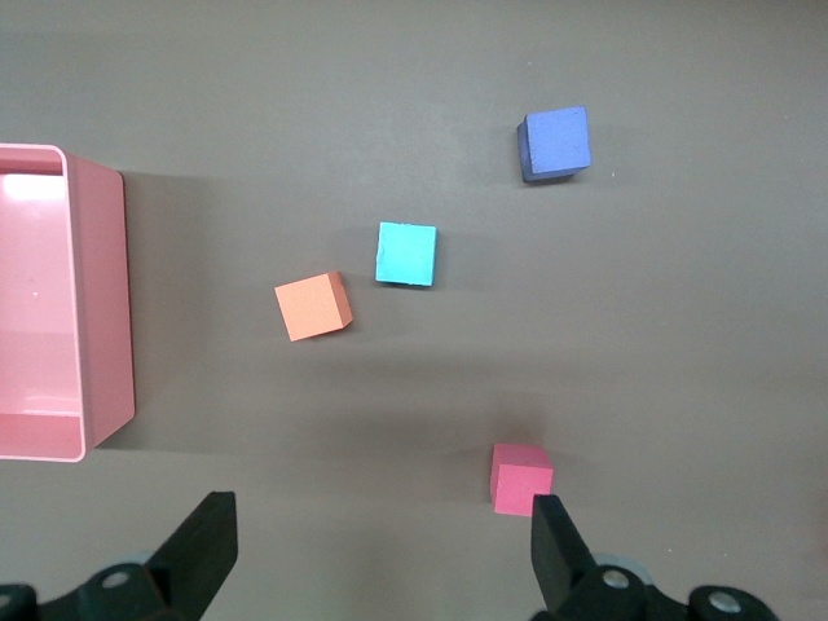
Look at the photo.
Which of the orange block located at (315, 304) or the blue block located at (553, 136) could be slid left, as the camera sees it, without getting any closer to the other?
the orange block
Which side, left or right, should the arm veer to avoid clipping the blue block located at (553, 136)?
left
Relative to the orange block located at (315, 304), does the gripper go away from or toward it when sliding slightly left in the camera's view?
toward
